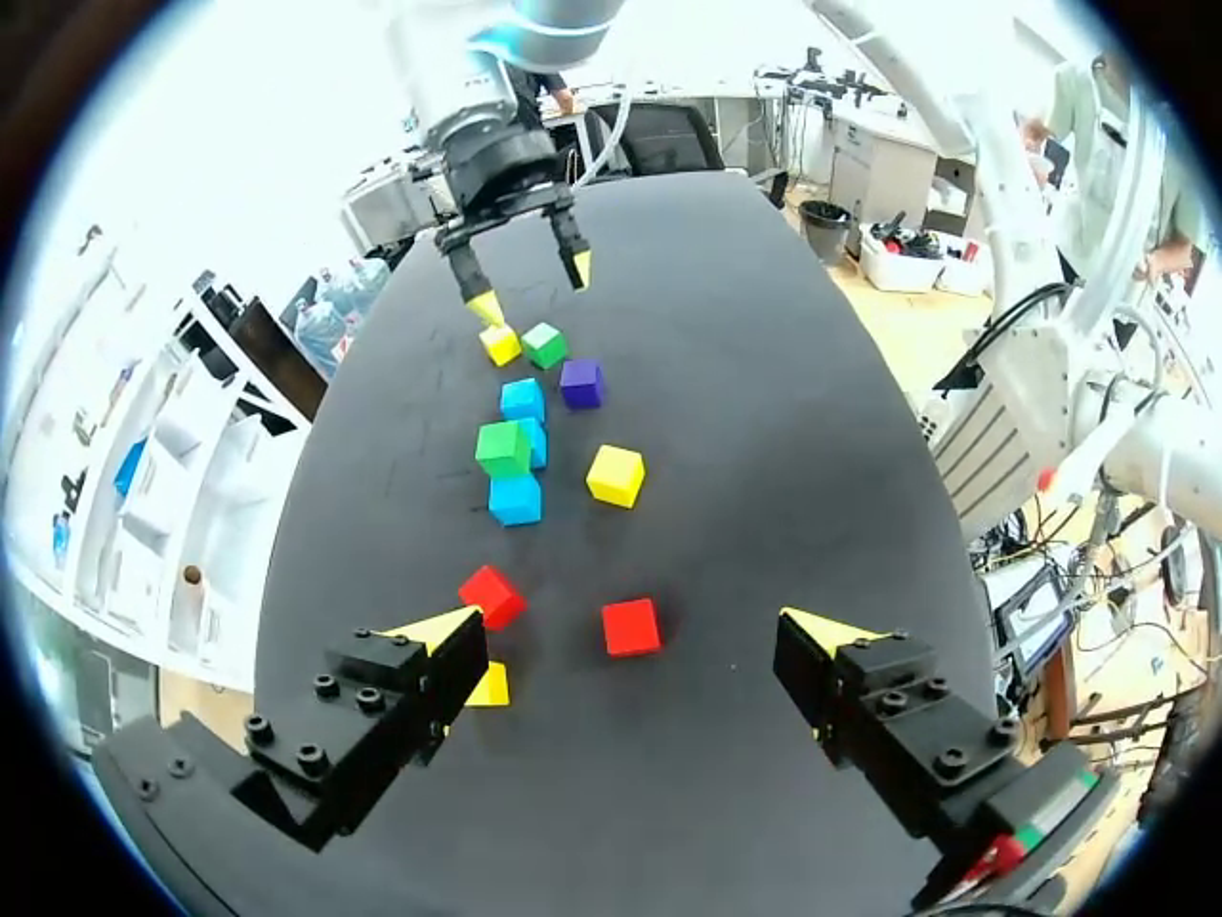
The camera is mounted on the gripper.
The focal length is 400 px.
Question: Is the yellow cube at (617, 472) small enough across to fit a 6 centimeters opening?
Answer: yep

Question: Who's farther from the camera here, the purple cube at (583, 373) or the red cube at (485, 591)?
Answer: the purple cube

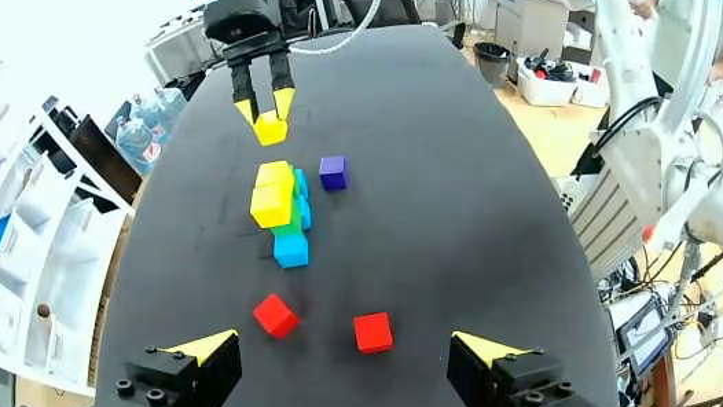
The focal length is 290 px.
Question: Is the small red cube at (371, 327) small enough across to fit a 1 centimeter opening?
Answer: nope

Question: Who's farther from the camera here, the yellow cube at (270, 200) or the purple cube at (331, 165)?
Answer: the purple cube

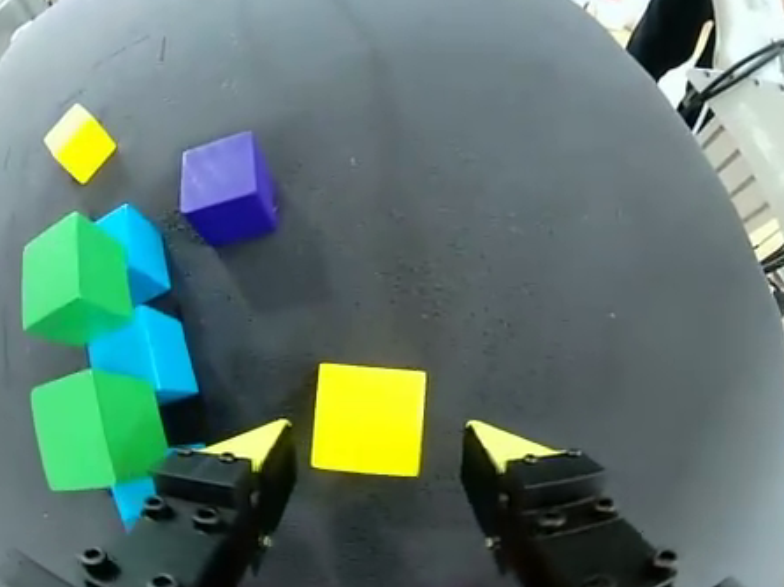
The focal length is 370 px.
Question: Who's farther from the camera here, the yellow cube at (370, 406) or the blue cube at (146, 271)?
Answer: the blue cube

